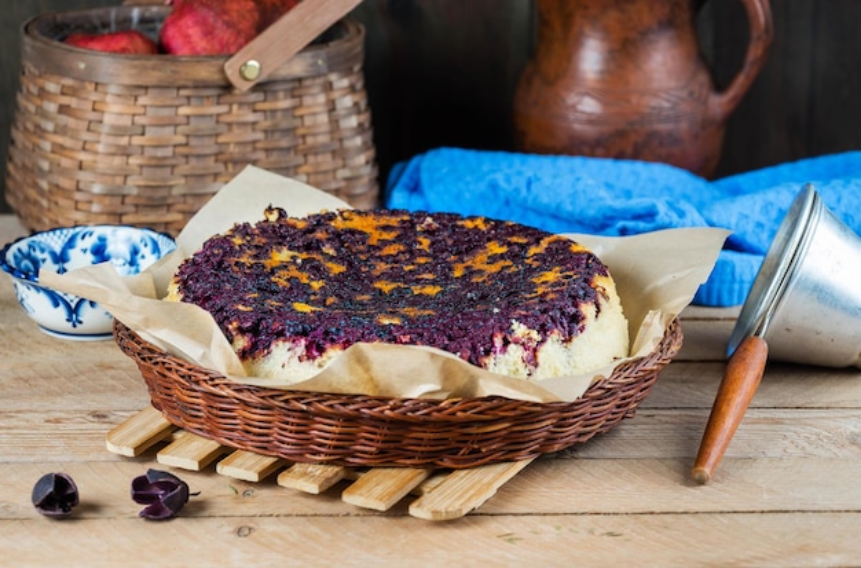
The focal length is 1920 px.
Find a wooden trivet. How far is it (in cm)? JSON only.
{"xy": [317, 477], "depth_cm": 93.8}
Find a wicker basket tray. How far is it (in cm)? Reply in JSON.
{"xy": [387, 414], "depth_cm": 90.7}
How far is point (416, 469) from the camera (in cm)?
94.4
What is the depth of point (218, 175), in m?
1.253
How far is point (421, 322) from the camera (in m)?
0.953
